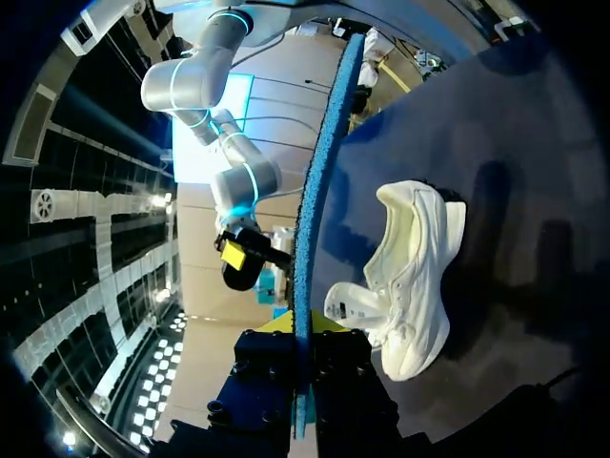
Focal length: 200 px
how far behind the insole located at (x=318, y=191), depth-wise, is the white shoe located at (x=410, y=276)? Use millimeters.
roughly 121 millimetres

Need the camera-distance difference: the spot at pixel (x=307, y=64) minus the spot at pixel (x=239, y=280). Use millimeters.
roughly 1506 millimetres

Does the spot at pixel (x=404, y=227) lie beyond 150 millimetres of the camera? Yes or no?
yes

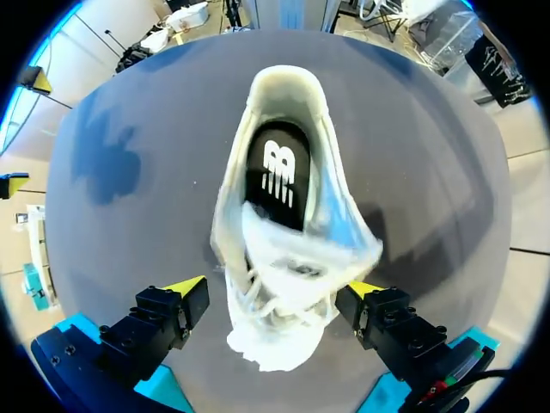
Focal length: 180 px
how far behind the black insole located at (x=277, y=172), depth-wise, is the spot at pixel (x=334, y=348)? Use millimeters.
roughly 32 millimetres

Does the spot at pixel (x=201, y=163) lie beyond 100 millimetres of the camera? Yes or no?
yes

